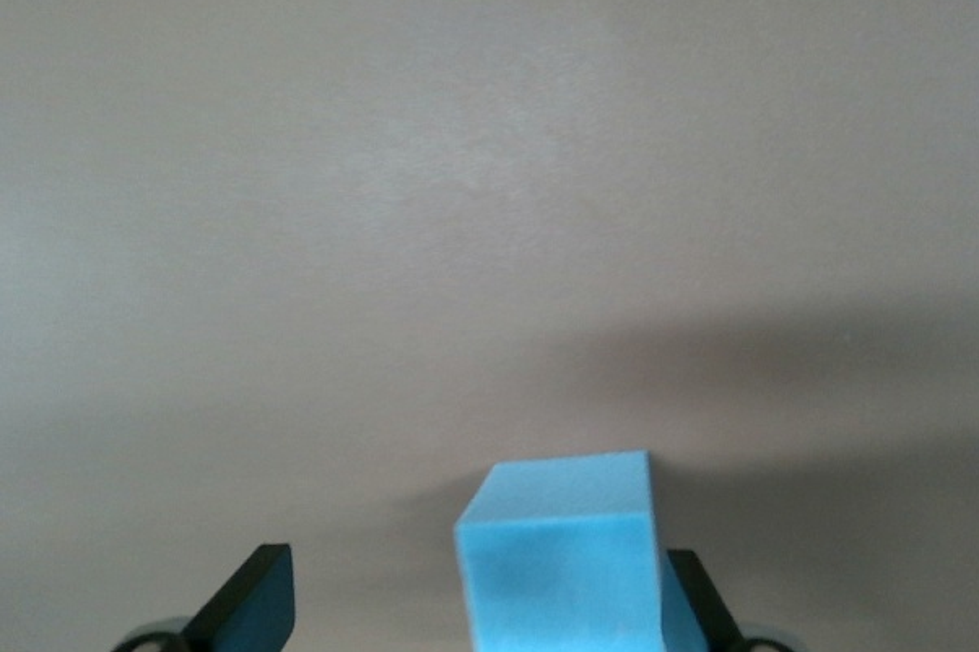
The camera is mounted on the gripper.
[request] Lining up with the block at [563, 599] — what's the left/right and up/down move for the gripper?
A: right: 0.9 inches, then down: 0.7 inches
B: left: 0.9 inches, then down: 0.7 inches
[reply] A
